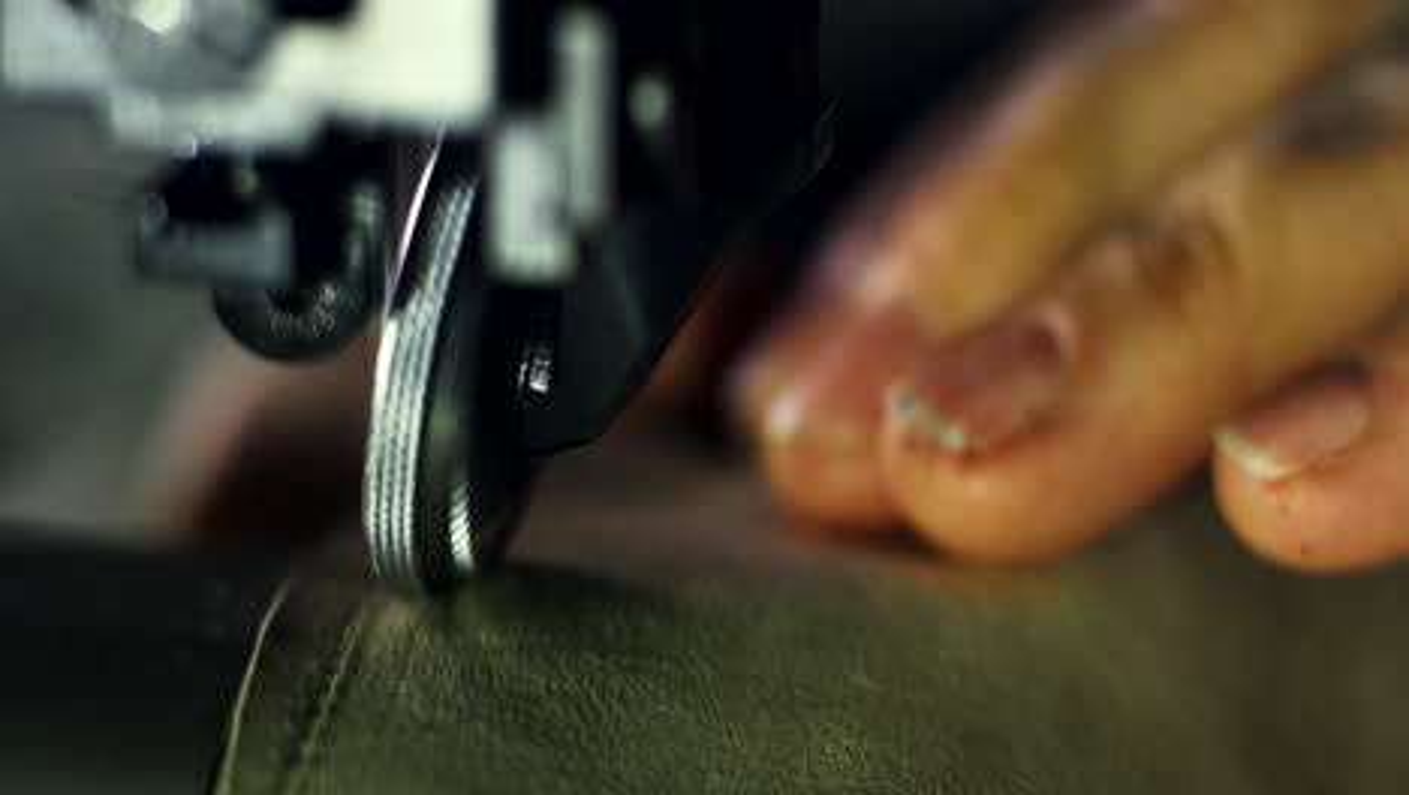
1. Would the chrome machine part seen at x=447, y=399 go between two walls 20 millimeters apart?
Yep
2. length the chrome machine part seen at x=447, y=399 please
29 millimeters
